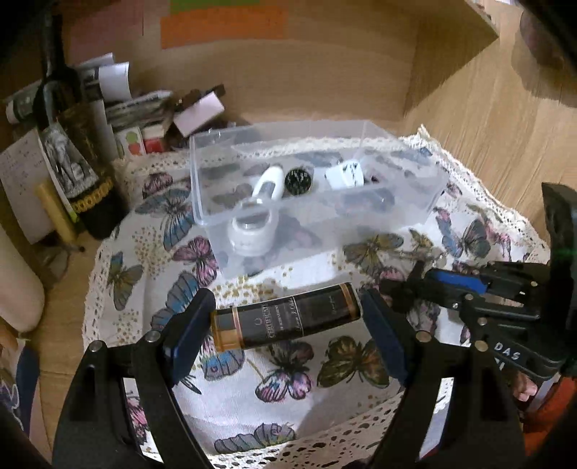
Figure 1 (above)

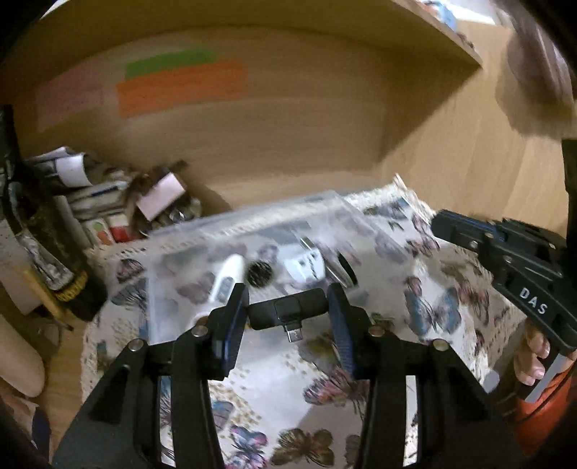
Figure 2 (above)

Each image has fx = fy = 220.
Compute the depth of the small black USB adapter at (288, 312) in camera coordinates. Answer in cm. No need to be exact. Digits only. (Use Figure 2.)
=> 11
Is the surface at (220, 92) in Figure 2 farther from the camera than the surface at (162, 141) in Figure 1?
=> yes
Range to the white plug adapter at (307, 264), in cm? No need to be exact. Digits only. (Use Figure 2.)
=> 25
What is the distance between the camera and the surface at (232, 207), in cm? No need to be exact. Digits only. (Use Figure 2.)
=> 42
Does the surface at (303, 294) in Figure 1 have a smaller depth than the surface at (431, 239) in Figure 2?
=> yes
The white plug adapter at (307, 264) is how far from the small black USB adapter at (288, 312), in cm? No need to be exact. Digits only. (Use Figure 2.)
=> 14
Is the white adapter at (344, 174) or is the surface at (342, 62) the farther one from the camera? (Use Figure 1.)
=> surface at (342, 62)
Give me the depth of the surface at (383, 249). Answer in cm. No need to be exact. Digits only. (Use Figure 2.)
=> 33
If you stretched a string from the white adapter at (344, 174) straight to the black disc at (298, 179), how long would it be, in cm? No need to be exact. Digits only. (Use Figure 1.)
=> 5
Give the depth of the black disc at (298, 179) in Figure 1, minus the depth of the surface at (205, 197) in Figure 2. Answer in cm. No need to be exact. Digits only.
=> -13
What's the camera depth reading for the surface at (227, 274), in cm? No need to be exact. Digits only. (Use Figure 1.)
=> 17
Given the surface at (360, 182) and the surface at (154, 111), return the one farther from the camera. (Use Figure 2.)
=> surface at (360, 182)
